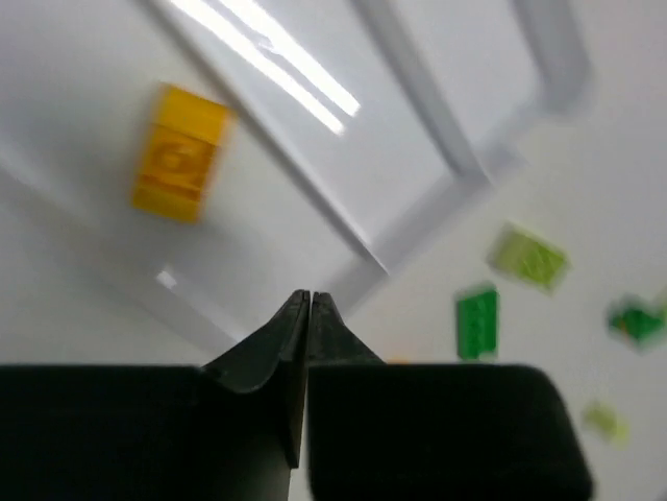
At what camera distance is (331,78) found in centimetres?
21.4

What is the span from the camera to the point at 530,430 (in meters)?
0.030

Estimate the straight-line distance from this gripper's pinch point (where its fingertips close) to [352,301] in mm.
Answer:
130

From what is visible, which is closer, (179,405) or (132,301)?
(179,405)

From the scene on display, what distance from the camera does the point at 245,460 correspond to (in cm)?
5.4

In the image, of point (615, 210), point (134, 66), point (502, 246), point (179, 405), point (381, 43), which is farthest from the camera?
point (615, 210)

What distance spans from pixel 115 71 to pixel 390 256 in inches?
7.22

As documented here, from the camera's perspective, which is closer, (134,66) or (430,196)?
(134,66)

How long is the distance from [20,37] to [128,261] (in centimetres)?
10.9

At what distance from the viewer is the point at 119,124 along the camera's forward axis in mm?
192

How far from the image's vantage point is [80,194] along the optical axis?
0.199 meters

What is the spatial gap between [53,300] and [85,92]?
11.0cm

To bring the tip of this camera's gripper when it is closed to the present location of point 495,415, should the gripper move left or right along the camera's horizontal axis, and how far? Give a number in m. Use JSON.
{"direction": "right", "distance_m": 0.018}

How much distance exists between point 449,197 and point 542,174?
7.5 cm

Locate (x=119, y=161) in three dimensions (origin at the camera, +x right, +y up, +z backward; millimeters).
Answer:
(-101, 45, -198)

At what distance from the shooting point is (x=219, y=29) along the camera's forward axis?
0.621 feet

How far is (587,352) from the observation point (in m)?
0.384

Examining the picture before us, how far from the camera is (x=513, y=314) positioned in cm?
33.2

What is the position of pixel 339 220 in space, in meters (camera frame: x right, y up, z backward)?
(0.008, 0.020, -0.248)

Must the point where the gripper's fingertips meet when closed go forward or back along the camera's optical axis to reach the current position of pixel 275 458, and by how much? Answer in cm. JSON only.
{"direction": "back", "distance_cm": 8.8}

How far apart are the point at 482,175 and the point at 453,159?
0.026 meters

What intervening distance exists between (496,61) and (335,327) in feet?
0.688

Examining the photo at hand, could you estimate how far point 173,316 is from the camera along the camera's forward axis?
9.50 inches

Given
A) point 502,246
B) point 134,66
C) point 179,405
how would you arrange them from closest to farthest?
point 179,405, point 134,66, point 502,246

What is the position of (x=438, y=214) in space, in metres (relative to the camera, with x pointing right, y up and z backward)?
(0.074, 0.026, -0.269)

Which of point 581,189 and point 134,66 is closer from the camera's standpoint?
point 134,66

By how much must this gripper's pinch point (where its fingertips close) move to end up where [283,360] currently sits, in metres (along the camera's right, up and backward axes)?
(-0.003, -0.005, 0.066)
